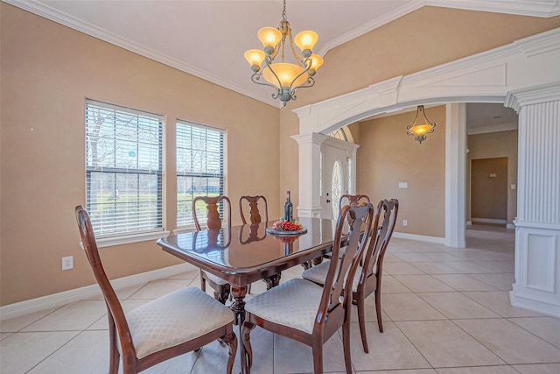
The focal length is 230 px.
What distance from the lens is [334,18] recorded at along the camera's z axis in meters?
3.10

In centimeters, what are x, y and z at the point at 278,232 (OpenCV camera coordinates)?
(-1, 39, 197)

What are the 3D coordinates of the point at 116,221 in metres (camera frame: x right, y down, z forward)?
(-1.90, 0.40, 2.66)

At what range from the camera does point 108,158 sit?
2.60 m

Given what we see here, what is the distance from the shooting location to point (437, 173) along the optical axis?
4.82 meters

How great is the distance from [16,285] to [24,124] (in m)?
1.46

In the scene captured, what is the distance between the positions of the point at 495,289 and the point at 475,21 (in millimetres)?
2974

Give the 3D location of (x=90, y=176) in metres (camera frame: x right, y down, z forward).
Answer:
(-2.06, -0.11, 2.49)

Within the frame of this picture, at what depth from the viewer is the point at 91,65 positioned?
246cm

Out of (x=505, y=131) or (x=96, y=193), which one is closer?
(x=96, y=193)

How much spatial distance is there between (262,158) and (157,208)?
6.42ft

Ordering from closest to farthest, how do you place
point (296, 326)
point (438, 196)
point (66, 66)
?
1. point (296, 326)
2. point (66, 66)
3. point (438, 196)

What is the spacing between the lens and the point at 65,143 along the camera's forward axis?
2307 millimetres

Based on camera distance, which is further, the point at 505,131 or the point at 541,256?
the point at 505,131

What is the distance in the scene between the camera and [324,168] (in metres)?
4.59

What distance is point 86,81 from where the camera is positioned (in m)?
2.43

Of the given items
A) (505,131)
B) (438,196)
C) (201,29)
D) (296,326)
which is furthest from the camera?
(505,131)

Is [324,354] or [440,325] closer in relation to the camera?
[324,354]

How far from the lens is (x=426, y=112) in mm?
4949

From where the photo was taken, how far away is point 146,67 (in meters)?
2.86

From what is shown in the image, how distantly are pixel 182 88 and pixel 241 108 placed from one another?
1.02 meters

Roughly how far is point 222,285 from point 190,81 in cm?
284

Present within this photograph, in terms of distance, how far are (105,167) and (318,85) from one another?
3.26 m
